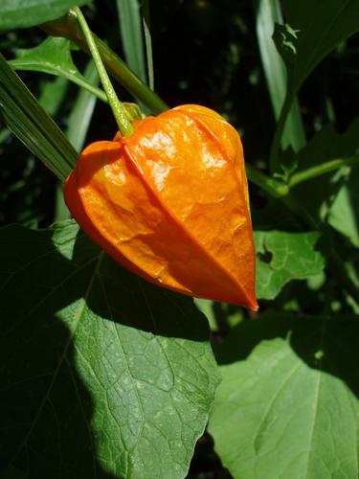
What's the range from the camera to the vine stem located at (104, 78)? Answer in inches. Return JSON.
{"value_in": 8.9}
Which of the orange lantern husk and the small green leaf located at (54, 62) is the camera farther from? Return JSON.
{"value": "small green leaf"}
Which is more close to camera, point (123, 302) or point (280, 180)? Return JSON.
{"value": "point (123, 302)"}
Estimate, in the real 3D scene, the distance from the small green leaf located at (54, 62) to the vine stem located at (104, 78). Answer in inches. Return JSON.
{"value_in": 2.2}
